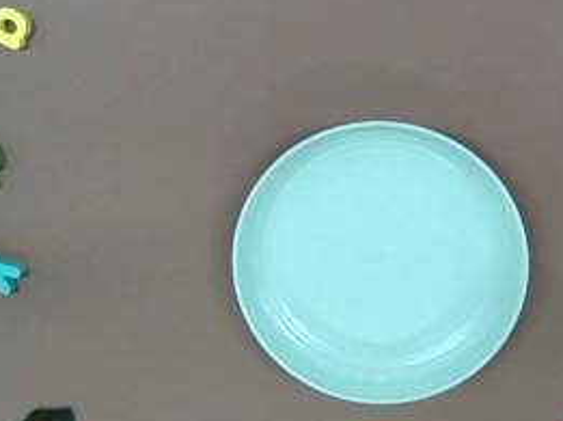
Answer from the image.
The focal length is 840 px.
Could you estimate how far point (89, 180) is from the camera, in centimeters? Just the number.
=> 61
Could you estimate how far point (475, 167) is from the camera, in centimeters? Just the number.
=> 54
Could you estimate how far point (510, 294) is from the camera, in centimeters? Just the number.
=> 56
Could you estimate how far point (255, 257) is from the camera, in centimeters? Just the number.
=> 59
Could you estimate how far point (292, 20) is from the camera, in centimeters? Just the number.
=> 55
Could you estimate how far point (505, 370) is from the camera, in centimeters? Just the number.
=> 59
